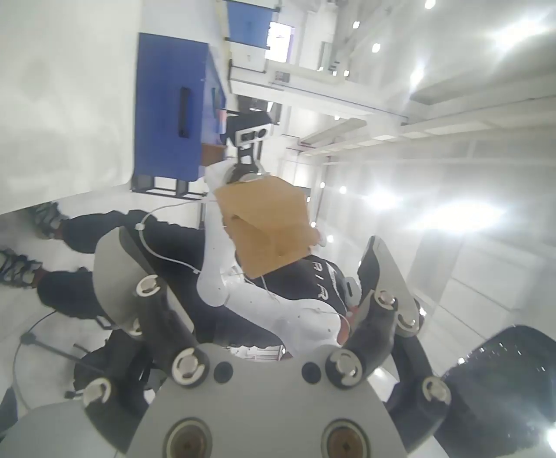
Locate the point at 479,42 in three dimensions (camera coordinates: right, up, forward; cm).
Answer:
(356.8, 317.6, 299.5)

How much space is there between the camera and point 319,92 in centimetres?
528.5

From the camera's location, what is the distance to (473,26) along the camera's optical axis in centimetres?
291.2

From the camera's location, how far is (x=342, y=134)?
22.004 feet

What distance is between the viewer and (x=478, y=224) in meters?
3.88

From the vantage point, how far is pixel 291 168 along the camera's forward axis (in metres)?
7.50

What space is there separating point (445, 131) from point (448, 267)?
3025mm

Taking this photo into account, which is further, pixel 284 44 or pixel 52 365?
pixel 284 44

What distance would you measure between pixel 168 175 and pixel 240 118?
1.493 ft

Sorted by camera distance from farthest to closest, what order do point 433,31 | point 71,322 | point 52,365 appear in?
point 433,31, point 71,322, point 52,365

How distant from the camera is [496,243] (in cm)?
359.0

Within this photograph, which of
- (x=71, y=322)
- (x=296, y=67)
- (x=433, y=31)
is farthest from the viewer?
(x=296, y=67)

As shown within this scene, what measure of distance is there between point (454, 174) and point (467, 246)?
159.3cm

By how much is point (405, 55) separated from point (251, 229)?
6387mm

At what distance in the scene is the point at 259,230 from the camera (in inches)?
7.96

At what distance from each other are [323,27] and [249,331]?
7.44m

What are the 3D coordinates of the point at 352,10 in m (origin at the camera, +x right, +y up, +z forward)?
(1.991, 5.310, 4.619)

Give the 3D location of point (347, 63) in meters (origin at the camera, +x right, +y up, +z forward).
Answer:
(2.001, 4.283, 5.166)

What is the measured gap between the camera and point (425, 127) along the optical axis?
4.58 metres

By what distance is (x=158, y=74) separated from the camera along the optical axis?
561 millimetres

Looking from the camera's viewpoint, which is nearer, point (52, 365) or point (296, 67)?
point (52, 365)

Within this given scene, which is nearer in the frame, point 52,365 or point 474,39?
point 52,365

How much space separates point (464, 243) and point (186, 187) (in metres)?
5.24
